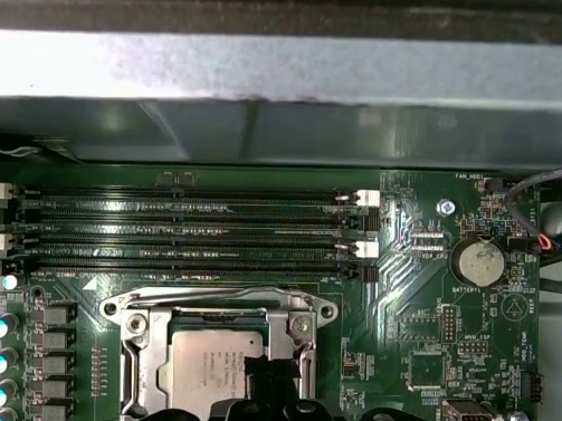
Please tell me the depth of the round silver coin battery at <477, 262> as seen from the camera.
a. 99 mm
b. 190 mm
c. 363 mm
b

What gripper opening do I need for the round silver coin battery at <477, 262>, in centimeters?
2.0 cm

